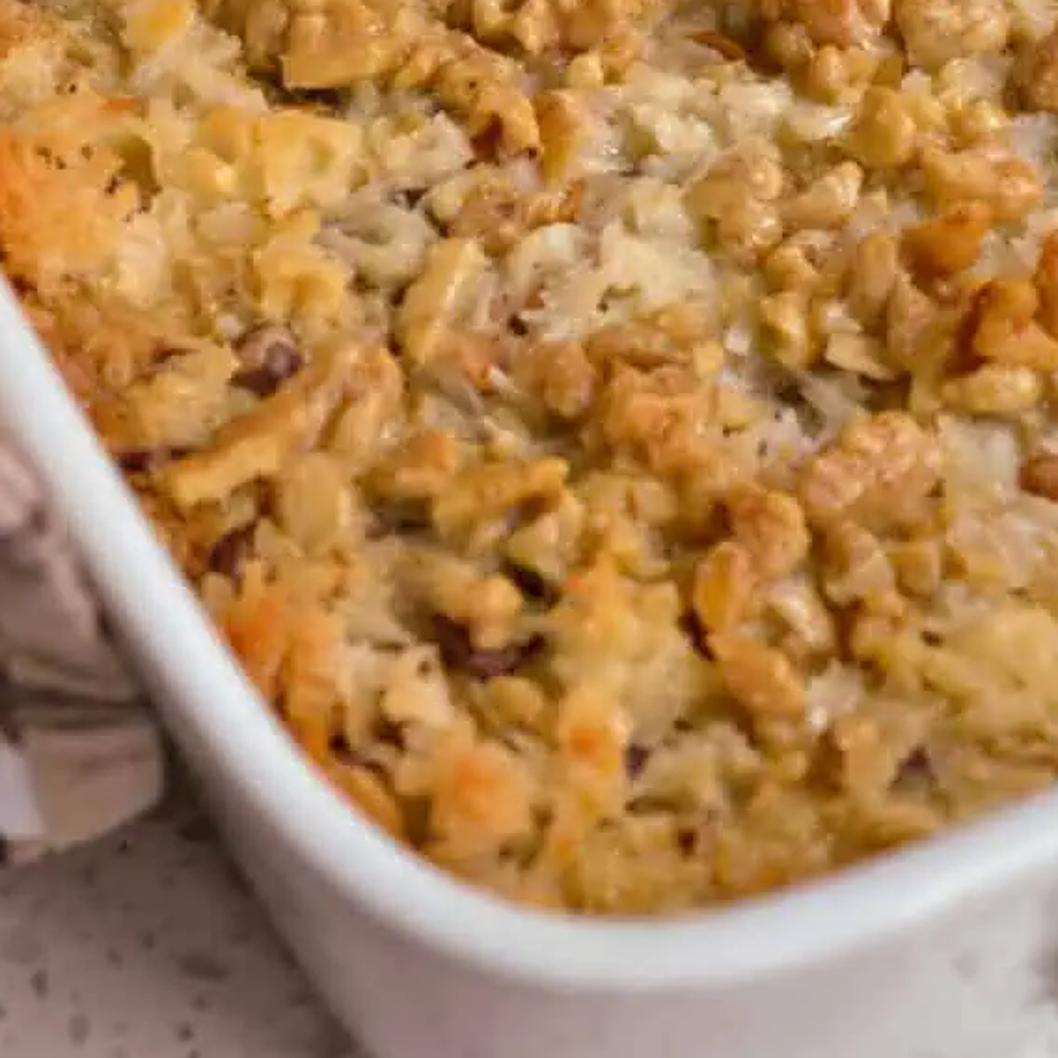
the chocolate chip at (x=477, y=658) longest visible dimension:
1.1 cm
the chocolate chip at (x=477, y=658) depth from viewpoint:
43.1 cm
